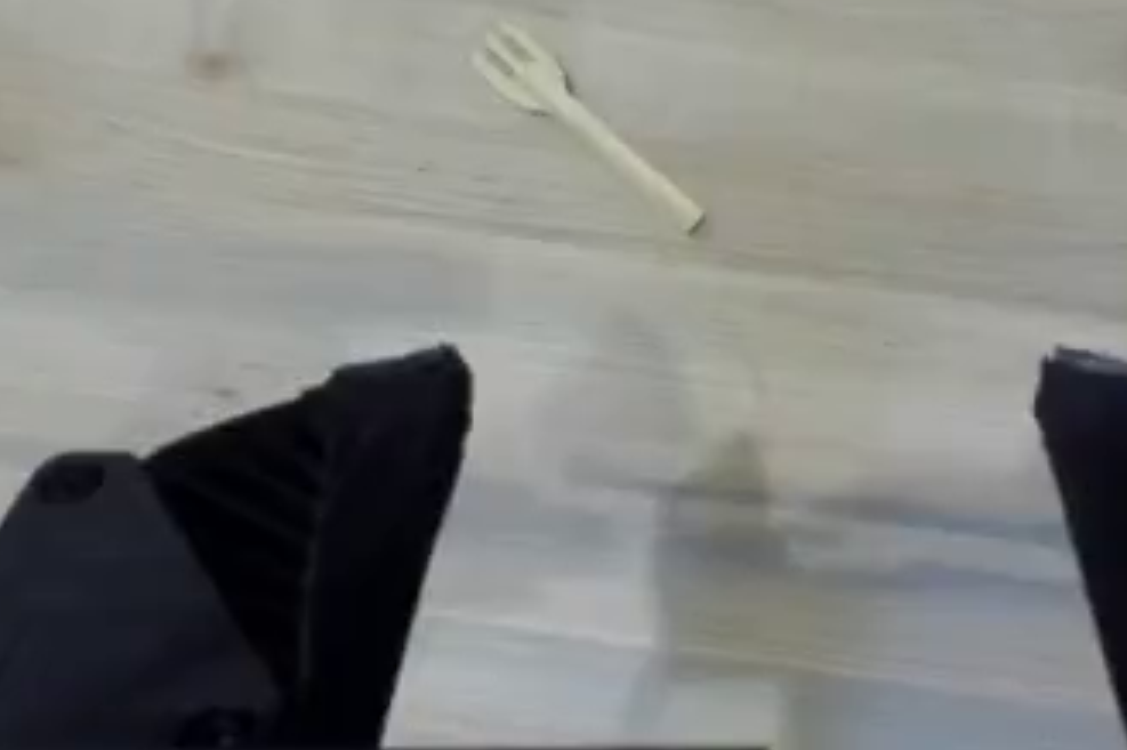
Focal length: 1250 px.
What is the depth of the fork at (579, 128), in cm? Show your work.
Actual size ~ 11.2 cm
Endpoints: (486, 35), (682, 231)
Size in the image = sqrt((682 - 486)**2 + (231 - 35)**2) = 277 px
Depth = focal length * actual size / size in the image = 1250 * 11.2 / 277 = 50.5 cm
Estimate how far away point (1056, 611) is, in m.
0.469
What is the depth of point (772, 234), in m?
0.489
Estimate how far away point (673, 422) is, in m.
0.477
